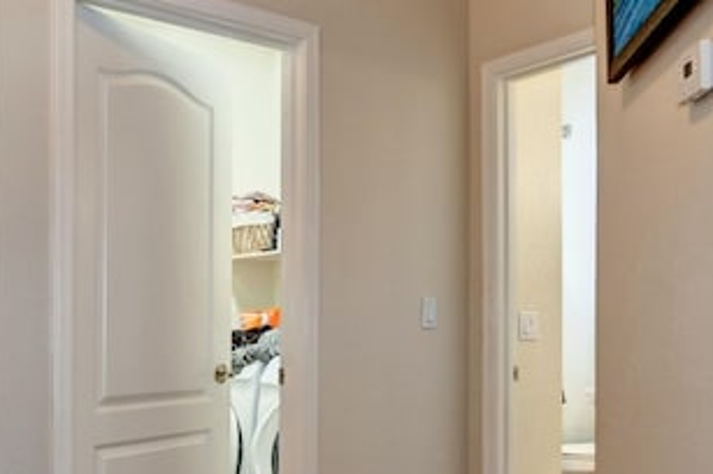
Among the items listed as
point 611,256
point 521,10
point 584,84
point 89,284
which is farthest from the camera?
point 584,84

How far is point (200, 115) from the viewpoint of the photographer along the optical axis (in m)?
2.91

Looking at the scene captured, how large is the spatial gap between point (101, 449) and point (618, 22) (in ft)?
5.78

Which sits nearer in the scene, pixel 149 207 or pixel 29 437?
pixel 29 437

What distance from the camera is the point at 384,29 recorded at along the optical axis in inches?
125

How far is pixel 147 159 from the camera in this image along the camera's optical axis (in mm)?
2647

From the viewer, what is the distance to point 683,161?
156 cm

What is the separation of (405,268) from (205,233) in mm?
761

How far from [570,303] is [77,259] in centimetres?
372

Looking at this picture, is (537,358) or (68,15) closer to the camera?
(68,15)

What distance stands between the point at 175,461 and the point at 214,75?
4.48ft

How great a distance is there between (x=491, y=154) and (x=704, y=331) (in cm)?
197

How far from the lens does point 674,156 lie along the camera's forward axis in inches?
63.7

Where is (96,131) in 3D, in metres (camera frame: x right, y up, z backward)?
(-0.78, 0.32, -2.47)

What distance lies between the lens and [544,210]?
3.64 meters

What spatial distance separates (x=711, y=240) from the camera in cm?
142

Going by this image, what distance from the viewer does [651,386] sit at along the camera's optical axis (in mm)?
1698

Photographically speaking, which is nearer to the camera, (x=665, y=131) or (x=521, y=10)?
(x=665, y=131)

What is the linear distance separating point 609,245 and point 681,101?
54 centimetres

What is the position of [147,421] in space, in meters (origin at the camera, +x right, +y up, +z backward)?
(-0.67, -0.59, -2.57)

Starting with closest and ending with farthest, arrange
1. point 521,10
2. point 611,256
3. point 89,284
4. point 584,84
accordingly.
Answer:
point 611,256 → point 89,284 → point 521,10 → point 584,84

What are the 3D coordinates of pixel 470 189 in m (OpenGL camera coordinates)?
(0.43, 0.18, -3.42)

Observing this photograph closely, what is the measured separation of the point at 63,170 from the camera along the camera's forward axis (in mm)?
2214
